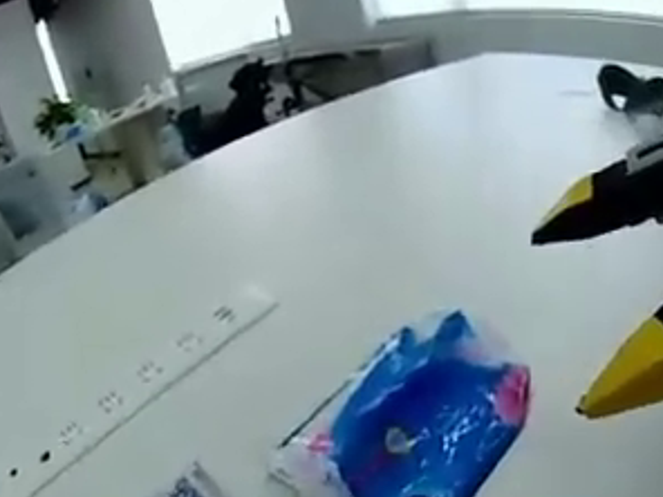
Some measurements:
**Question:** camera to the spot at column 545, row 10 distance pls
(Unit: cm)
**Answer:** 186.5

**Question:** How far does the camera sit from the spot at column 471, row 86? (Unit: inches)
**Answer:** 43.2

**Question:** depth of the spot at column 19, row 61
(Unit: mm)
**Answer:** 4213

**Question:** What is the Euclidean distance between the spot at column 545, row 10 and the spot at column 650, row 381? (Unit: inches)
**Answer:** 89.7

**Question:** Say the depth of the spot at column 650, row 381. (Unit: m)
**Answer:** 0.132

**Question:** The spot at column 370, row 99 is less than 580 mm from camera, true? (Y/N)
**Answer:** N

